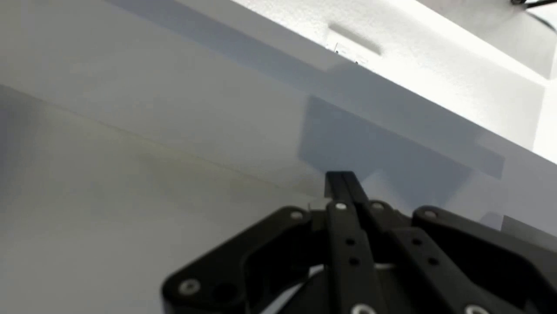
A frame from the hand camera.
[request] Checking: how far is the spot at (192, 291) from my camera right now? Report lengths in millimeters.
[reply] ~84 mm
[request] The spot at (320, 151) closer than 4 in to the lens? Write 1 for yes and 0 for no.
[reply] 0
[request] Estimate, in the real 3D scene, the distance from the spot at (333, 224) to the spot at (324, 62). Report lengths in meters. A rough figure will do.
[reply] ~0.13 m
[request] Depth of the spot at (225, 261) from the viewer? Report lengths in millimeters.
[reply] ~95 mm
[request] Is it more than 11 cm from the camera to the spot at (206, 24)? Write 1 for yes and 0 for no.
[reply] 1
